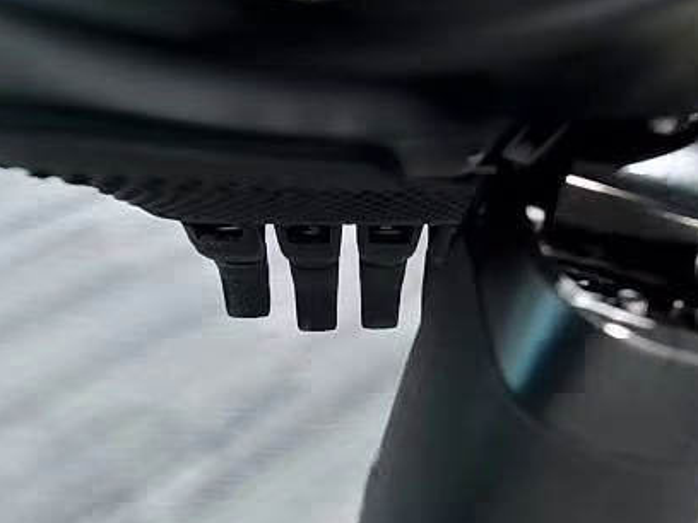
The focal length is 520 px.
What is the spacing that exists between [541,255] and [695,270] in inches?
0.78

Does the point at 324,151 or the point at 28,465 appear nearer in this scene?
the point at 324,151

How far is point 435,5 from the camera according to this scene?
0.05 meters

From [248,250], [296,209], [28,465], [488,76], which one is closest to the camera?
[488,76]

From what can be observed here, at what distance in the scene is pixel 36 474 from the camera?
1.812 ft

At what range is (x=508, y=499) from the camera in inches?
2.70

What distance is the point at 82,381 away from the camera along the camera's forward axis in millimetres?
579

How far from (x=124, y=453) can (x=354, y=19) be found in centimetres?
60.5

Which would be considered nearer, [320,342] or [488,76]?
[488,76]

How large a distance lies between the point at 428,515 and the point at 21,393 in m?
0.62

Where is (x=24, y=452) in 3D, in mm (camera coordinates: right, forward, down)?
(-332, 558, 197)

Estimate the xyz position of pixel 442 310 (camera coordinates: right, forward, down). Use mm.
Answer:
(14, 75, 7)

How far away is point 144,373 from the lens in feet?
1.91

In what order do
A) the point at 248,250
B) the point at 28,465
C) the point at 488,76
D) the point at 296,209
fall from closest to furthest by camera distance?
the point at 488,76, the point at 296,209, the point at 248,250, the point at 28,465

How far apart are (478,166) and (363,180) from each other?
16mm

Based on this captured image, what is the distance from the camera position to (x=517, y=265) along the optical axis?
0.210 feet

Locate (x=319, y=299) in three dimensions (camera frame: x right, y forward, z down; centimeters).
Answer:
(-0.9, 16.6, 1.2)

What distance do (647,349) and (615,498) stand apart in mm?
23

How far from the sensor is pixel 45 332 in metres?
0.59

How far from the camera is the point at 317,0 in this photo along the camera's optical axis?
49mm

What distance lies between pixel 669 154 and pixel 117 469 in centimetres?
61.3

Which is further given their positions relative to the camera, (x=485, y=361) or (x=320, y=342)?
(x=320, y=342)

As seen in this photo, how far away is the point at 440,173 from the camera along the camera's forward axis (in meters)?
0.07
